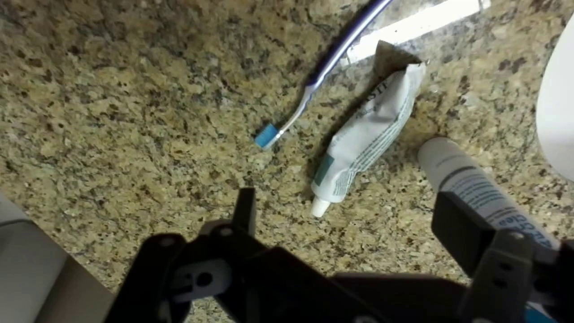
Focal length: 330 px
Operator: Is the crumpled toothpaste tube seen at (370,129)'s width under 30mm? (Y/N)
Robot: N
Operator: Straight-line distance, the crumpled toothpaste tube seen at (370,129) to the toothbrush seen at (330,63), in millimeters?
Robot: 65
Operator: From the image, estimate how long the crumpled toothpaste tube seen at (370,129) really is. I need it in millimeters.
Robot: 147
